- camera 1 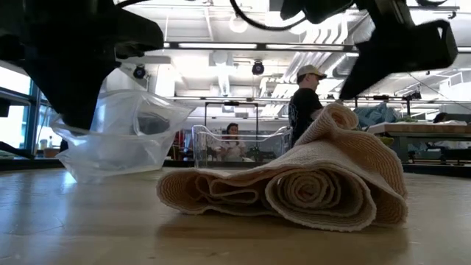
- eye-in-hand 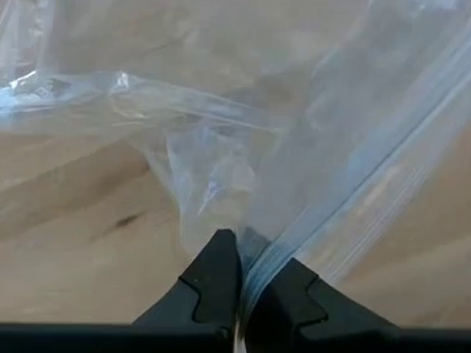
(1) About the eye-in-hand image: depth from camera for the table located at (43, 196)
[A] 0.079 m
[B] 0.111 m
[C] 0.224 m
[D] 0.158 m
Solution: D
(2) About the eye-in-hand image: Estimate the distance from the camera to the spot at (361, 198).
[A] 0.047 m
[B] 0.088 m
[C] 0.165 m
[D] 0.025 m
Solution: C
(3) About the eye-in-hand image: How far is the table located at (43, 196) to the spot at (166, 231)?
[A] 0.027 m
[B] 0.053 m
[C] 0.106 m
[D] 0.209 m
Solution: B
